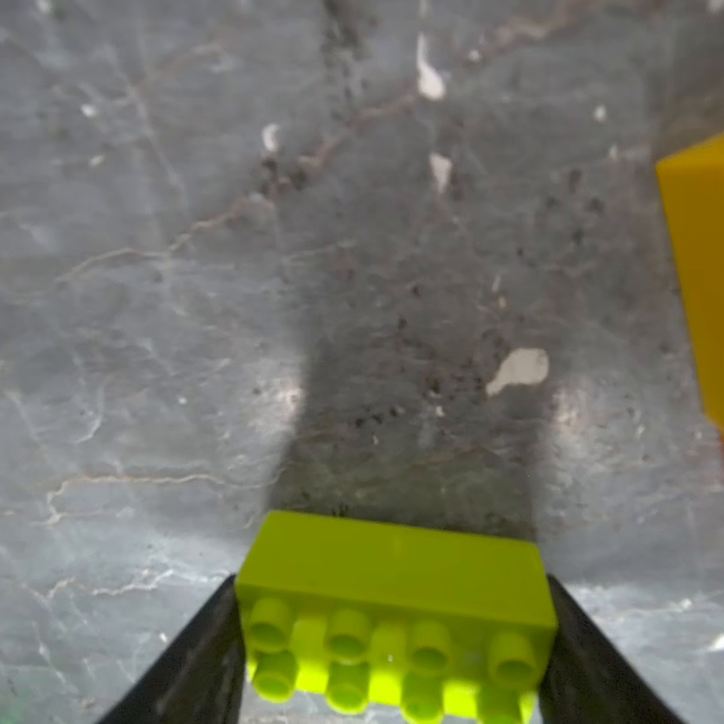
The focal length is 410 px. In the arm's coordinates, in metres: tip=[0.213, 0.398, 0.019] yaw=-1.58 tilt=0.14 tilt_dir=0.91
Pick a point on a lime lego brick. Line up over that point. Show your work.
Lime lego brick: at (394, 603)
Spot straight below the gripper: (398, 594)
Offset right in the image ~ 0.000 m
Offset up in the image ~ 0.012 m (measured parallel to the ground, though from here the point appears below the landing spot)
Image right, in the arm's axes = (cos(yaw), sin(yaw)) = (cos(-1.58), sin(-1.58)) = (-0.009, -1.000)
Image up, in the arm's axes = (-sin(yaw), cos(yaw)) = (1.000, -0.009)
Move = offset right * image right + offset up * image up = 0.000 * (-0.009, -1.000) + 0.012 * (1.000, -0.009) = (0.012, 0.000) m
New position = tip + move = (0.213, 0.398) + (0.012, 0.000) = (0.225, 0.398) m
Distance to move = sqrt(0.012**2 + 0.000**2) = 0.012 m
Lined up before moving (within 0.02 m)? 0.012 < 0.02, so yes
